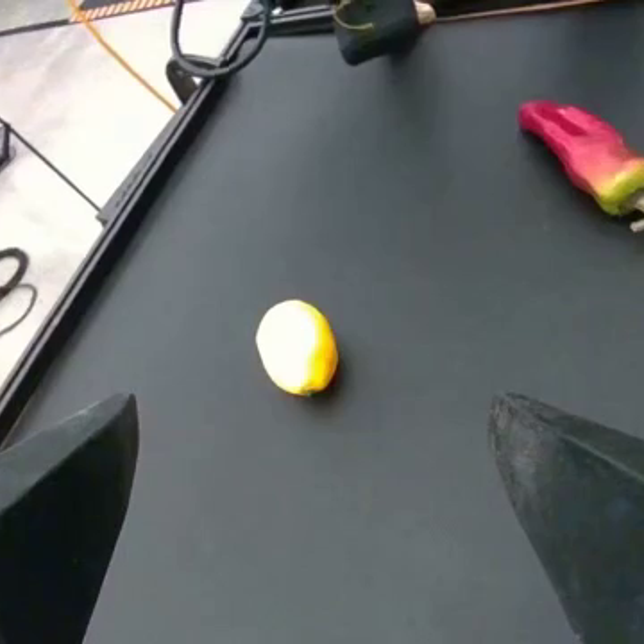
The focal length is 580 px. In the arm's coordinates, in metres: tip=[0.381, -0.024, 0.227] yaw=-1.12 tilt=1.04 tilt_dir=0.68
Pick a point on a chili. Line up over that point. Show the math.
Chili: pixel (589, 152)
Spot straight below the gripper: (457, 635)
Gap right in the picture: about 0.137 m
Gap up in the picture: about 0.256 m
Picture right, in the arm's axes = (cos(yaw), sin(yaw)) = (cos(-1.12), sin(-1.12)) = (0.436, -0.900)
Picture up, in the arm's axes = (-sin(yaw), cos(yaw)) = (0.900, 0.436)
Move = gap right * picture right + gap up * picture up = 0.137 * (0.436, -0.900) + 0.256 * (0.900, 0.436) = (0.290, -0.012) m
New position = tip + move = (0.381, -0.024) + (0.290, -0.012) = (0.671, -0.036) m
Length of the move = sqrt(0.290^2 + (-0.012)^2) = 0.290 m
Lined up to begin with (within 0.02 m)? 0.290 >= 0.02, so no
